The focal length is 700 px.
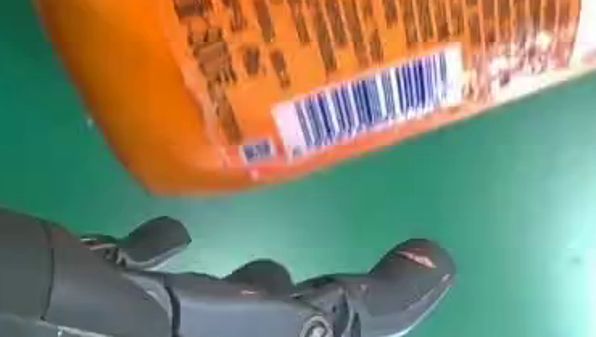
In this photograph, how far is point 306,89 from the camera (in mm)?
111

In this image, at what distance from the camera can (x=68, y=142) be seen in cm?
20.0

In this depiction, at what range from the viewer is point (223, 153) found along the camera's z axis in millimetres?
119

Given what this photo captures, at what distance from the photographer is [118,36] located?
9.8 cm

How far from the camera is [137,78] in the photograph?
0.340ft

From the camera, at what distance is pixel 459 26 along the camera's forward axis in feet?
0.354

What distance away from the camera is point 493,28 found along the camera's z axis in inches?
4.33

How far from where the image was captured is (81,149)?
203mm

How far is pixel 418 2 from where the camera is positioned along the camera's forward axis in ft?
0.337

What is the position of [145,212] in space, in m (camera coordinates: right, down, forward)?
(-0.051, 0.014, 0.231)

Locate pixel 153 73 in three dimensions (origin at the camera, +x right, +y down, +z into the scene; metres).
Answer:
(-0.022, -0.014, 0.103)

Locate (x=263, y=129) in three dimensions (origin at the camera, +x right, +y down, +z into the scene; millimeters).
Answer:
(-6, -7, 116)
